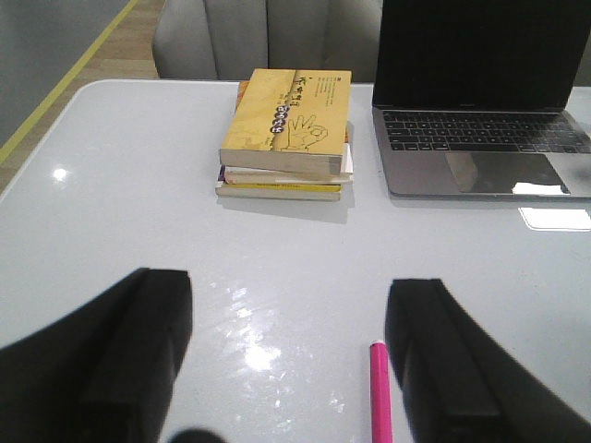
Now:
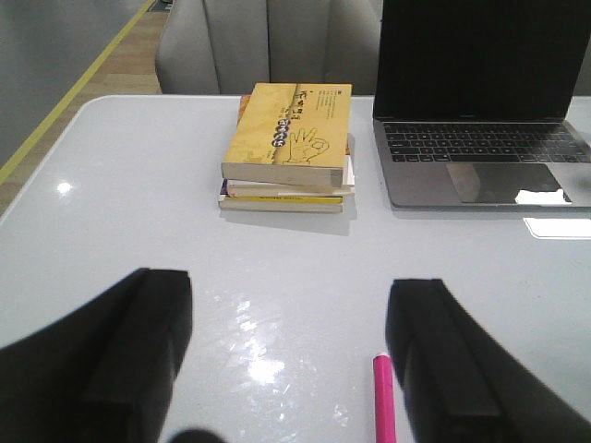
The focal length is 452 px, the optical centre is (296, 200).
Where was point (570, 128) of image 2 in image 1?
[569, 119]
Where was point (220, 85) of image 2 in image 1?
[218, 70]
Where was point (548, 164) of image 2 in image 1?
[547, 154]
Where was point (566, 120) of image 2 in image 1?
[566, 110]
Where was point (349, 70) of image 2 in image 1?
[349, 57]
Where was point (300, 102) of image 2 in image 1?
[299, 89]
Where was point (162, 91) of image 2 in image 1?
[160, 76]
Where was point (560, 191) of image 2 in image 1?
[559, 181]
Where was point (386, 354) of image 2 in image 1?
[382, 343]
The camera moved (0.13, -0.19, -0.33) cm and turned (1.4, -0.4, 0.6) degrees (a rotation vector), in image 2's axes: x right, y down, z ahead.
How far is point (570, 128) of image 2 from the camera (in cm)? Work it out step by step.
Same point in image 1: (569, 119)
Lens distortion: small
With the camera's turn undone = (569, 119) rotated by (-1.4, 0.4, -0.6) degrees = (571, 127)
Parallax in x = 571 - 570 = 1 px, too small to triangulate
Depth ≈ 69.5 cm
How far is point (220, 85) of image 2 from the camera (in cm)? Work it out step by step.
Same point in image 1: (218, 70)
Lens distortion: small
With the camera's turn undone = (218, 70) rotated by (-1.4, 0.4, -0.6) degrees = (220, 83)
Parallax in y = 83 - 85 = -2 px, too small to triangulate
Depth ≈ 102.8 cm
